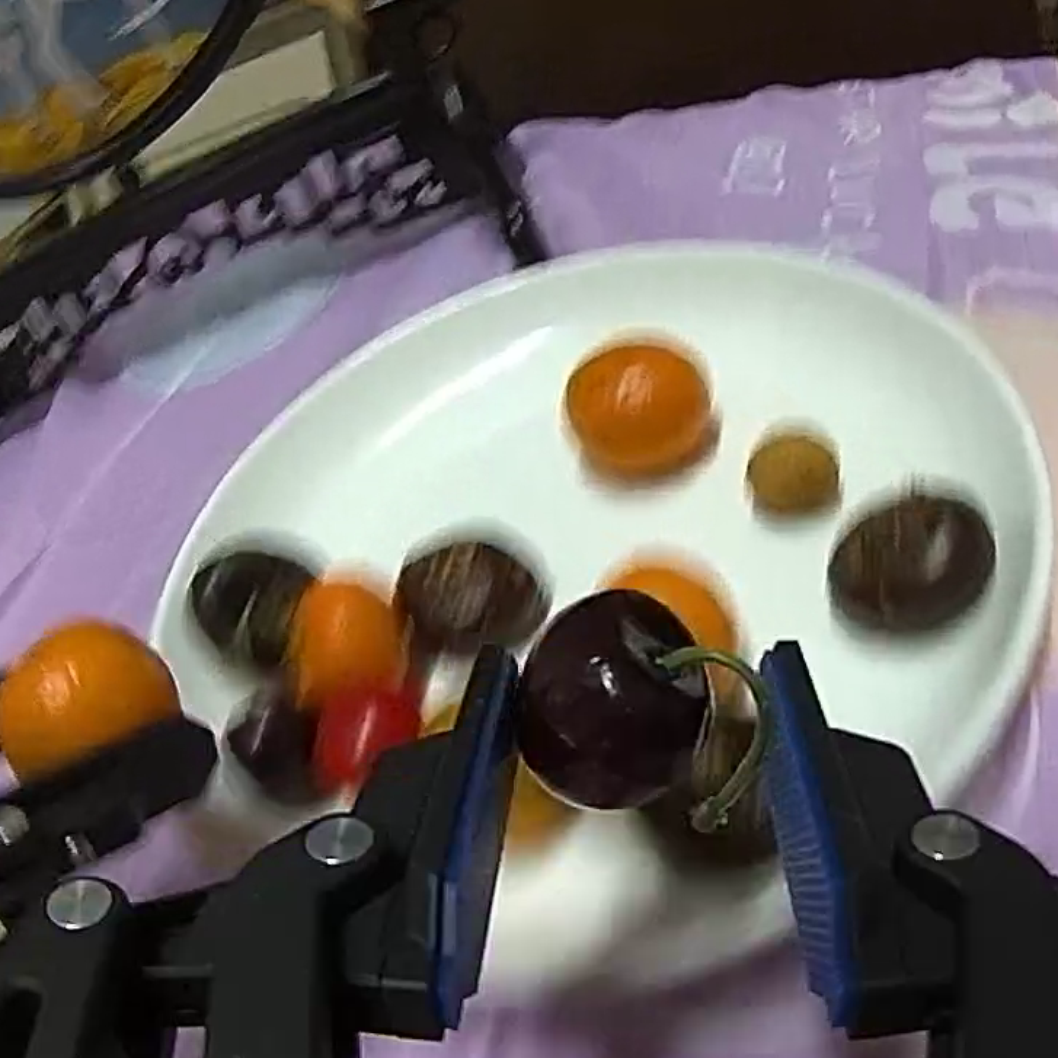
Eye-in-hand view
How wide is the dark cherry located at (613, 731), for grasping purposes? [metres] ~0.025 metres.
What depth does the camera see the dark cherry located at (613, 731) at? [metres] ~0.109 metres.
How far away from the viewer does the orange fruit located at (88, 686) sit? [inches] ~5.5 inches.
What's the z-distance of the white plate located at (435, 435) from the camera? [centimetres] ~31.5 centimetres.
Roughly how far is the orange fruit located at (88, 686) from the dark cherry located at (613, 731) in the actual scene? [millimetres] ~106 millimetres.
